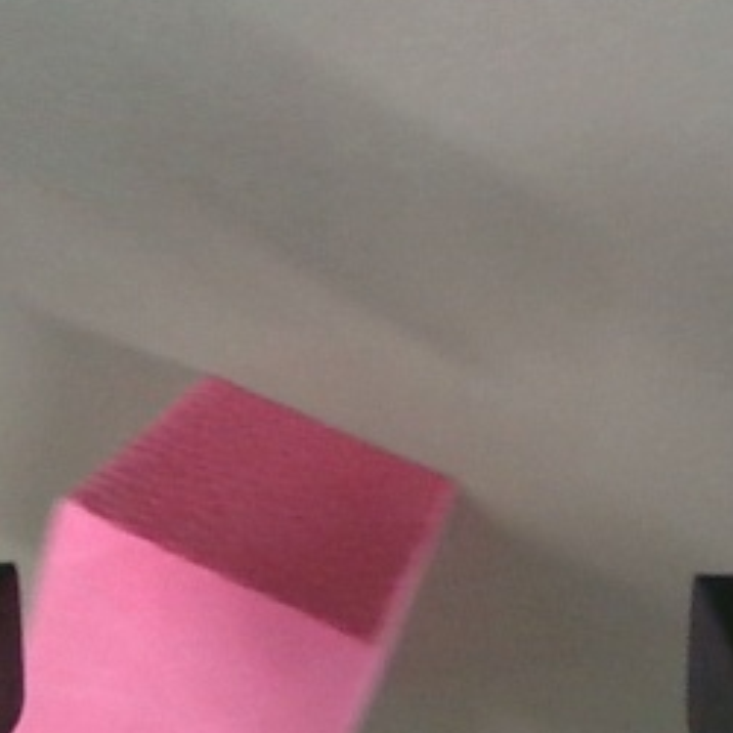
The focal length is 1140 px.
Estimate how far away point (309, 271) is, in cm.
23.8
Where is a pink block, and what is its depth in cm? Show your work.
Position in the image: (233, 570)
Endpoints: (45, 546), (372, 692)
Apparent size = √((372 - 45)² + (692 - 546)²) = 358 px
Actual size ≈ 6.1 cm
Distance = focal length · actual size / apparent size = 1140 · 6.1 / 358 = 19.4 cm
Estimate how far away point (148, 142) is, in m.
0.239
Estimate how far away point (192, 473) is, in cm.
21.3
